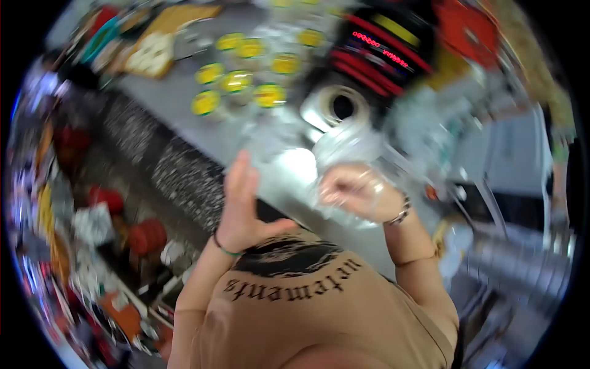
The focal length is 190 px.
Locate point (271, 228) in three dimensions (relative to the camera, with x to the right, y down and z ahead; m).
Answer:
(-0.032, 0.056, 0.255)

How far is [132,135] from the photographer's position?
50.09 inches

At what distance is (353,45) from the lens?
0.29m

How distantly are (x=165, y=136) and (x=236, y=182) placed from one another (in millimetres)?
1634

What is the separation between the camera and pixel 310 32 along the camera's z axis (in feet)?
1.45

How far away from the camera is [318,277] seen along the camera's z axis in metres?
0.23

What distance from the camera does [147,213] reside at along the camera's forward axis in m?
1.30

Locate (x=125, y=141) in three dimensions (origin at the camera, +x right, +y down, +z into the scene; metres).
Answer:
(-1.647, -0.448, 1.239)

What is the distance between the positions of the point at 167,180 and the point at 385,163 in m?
1.62

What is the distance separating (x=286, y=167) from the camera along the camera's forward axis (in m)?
0.61

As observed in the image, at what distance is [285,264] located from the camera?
0.27 meters

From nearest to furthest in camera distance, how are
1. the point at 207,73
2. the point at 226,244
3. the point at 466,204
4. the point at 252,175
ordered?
the point at 252,175
the point at 226,244
the point at 207,73
the point at 466,204

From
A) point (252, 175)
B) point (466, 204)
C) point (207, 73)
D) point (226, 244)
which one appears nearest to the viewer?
point (252, 175)

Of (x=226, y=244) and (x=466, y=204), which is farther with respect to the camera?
(x=466, y=204)

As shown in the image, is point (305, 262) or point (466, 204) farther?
point (466, 204)

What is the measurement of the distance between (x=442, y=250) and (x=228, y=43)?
3.863ft

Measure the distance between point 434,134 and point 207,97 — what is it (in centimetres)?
72.8

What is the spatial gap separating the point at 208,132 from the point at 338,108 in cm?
49.5

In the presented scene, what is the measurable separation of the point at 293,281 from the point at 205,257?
15.3cm

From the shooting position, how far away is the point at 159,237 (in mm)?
1259

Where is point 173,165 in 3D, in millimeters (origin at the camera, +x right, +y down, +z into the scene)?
(-1029, -192, 1356)

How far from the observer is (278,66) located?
18.39 inches
